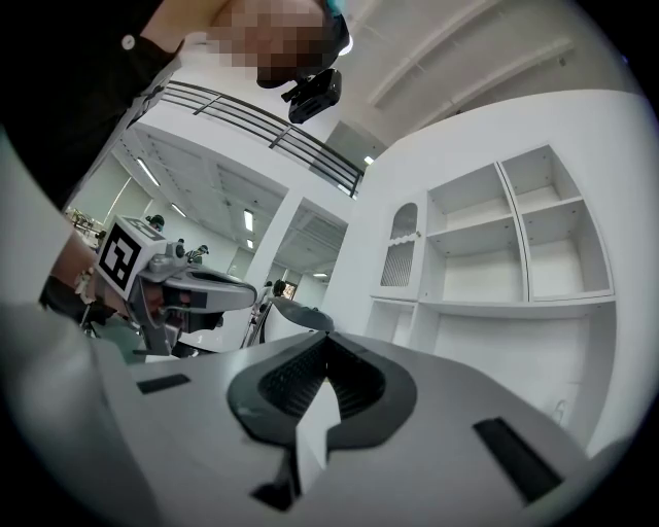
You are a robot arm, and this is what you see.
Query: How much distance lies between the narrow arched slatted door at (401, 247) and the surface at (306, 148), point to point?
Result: ~2.54 m
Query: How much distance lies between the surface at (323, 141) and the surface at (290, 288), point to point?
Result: ~4.89 m
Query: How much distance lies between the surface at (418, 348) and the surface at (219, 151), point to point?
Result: ~2.72 m
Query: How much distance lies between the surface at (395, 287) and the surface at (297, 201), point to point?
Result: ~1.67 m
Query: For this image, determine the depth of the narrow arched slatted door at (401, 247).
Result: ~0.80 m
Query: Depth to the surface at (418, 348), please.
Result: ~0.58 m
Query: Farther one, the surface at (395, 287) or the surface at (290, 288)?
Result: the surface at (290, 288)
